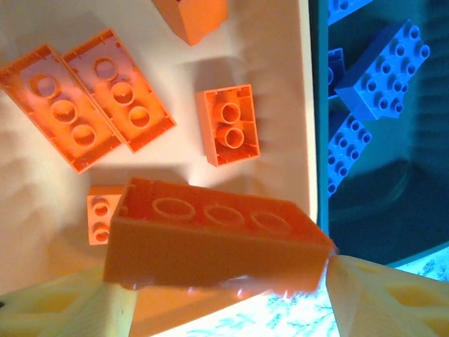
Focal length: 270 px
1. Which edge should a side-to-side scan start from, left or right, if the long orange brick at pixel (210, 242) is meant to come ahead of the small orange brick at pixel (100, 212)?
right
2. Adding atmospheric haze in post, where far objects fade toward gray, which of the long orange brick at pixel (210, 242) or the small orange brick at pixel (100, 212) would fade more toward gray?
the small orange brick
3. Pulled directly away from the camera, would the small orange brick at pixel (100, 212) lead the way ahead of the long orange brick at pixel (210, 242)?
yes
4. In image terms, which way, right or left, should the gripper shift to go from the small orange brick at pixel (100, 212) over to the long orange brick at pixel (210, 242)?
right
